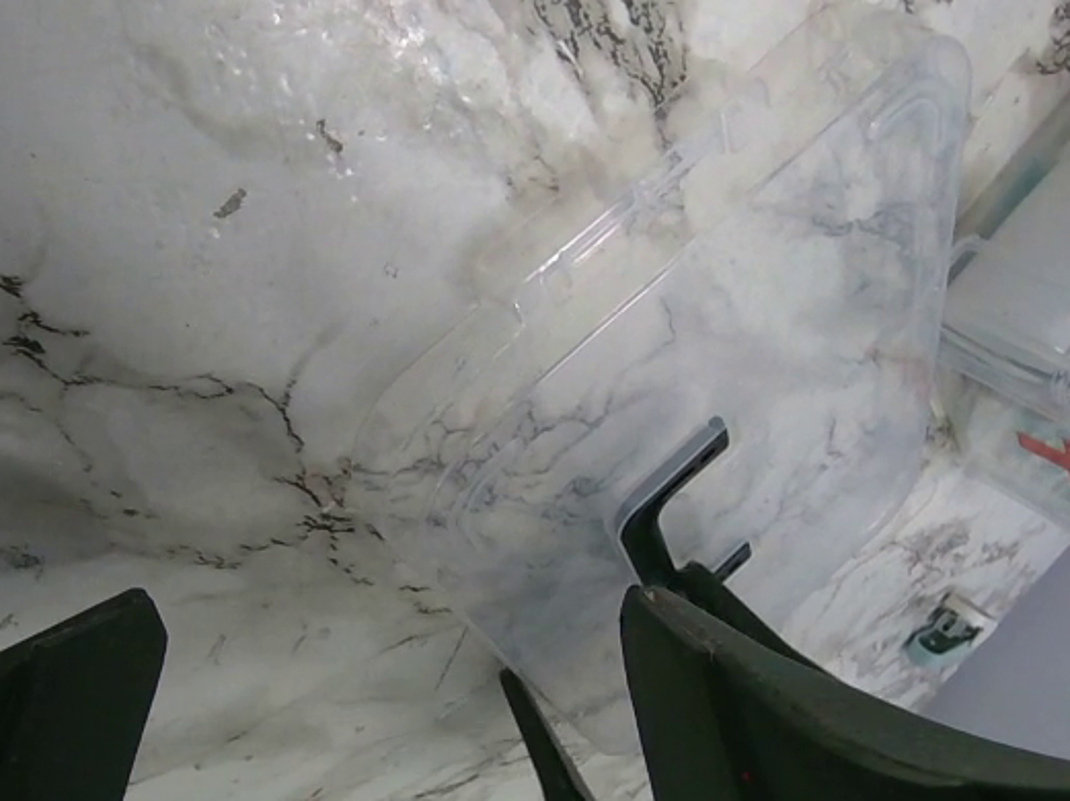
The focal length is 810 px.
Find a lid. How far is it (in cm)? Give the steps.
Position in the image: (756, 282)
Opposite edges: (452, 604), (963, 131)
Size in the image = sqrt((963 - 452)^2 + (604 - 131)^2) = 696 px
Physical size ≈ 20.1 cm
Depth = focal length * physical size / size in the image = 810 * 20.1 / 696 = 23.4 cm
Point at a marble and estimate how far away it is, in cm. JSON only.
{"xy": [107, 257], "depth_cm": 12.4}
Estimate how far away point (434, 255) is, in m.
0.157
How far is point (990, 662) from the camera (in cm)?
76.2
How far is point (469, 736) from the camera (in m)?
0.286
